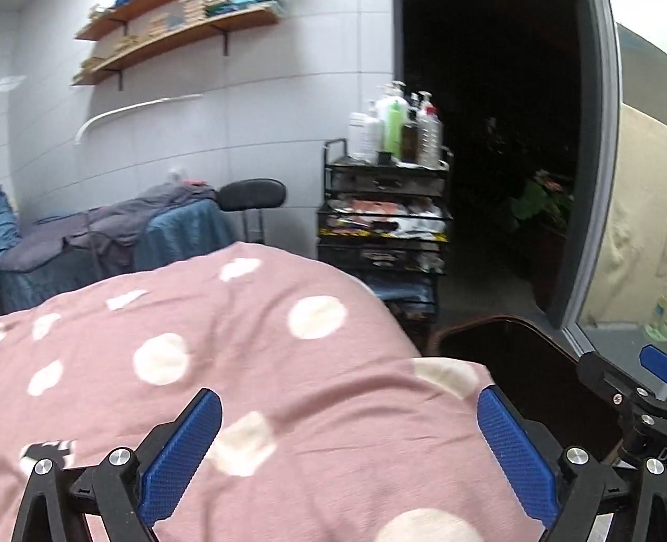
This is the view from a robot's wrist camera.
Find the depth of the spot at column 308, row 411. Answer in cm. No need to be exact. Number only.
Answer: 24
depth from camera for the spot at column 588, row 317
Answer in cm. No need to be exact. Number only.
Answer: 132
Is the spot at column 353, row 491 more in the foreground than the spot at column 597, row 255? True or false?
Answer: True.
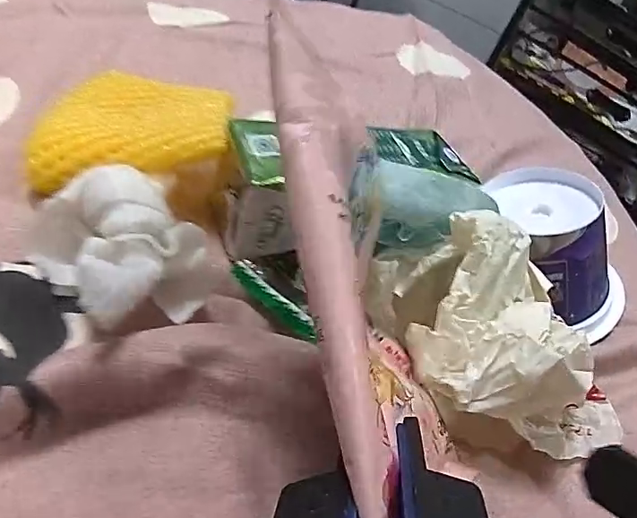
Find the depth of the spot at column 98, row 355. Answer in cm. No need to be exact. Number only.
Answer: 15
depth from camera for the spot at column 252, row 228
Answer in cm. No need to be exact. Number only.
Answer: 23
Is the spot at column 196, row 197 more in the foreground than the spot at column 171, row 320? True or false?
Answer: False.
